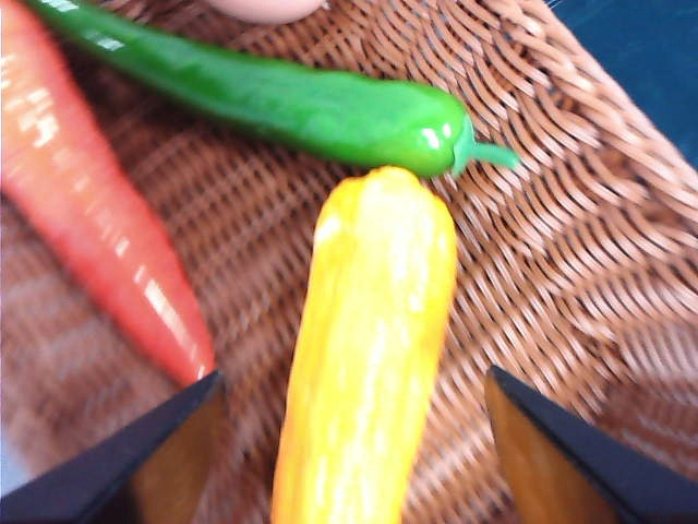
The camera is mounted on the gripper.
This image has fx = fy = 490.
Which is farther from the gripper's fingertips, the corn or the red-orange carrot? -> The red-orange carrot
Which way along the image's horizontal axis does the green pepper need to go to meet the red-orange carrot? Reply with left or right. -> Left
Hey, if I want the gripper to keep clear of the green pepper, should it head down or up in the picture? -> Down
